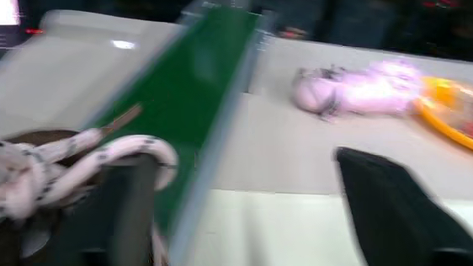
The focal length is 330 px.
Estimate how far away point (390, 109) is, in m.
0.377
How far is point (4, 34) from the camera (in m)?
0.456
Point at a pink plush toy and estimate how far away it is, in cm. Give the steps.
Position in the image: (385, 88)
Edge pixels: (293, 93), (422, 85)
Apparent size = √((422 − 293)² + (93 − 85)²) = 129 px
Physical size ≈ 14.7 cm
Depth = focal length × physical size / apparent size = 330 × 14.7 / 129 = 37.6 cm
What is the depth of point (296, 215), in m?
0.265
